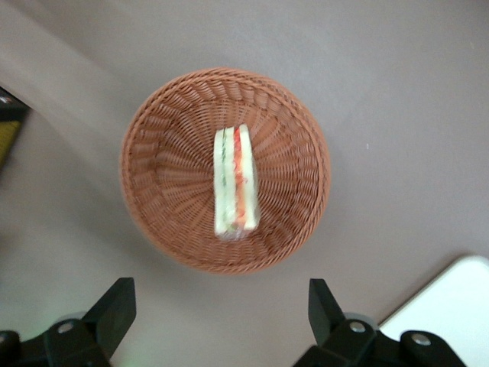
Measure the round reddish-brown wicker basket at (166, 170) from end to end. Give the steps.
Real size: about 28.6 cm
Edge pixels: (121, 170), (329, 170)
Size in the image = 329 - 121 = 208 px
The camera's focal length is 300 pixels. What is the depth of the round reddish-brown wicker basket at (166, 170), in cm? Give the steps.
Depth = focal length * real size / size in the image = 300 * 28.6 / 208 = 41.2 cm
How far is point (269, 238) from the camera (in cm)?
46.0
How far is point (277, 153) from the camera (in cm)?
43.4
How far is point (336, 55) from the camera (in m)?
0.405
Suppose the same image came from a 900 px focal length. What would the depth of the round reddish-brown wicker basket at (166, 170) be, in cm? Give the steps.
Depth = focal length * real size / size in the image = 900 * 28.6 / 208 = 123.8 cm
